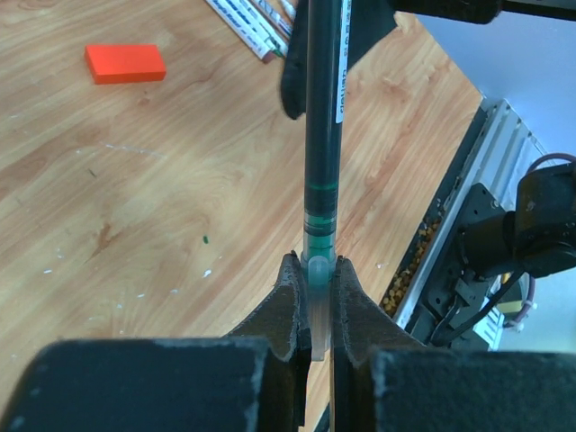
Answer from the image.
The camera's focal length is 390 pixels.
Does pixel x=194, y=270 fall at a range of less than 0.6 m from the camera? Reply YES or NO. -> YES.
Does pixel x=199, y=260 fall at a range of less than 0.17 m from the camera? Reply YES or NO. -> NO.
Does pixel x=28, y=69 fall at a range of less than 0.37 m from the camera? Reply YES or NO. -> YES.
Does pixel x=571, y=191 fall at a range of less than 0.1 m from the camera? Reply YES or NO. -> NO.
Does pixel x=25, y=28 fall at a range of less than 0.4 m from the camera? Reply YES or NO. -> YES.
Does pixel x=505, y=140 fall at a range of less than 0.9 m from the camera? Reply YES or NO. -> YES.
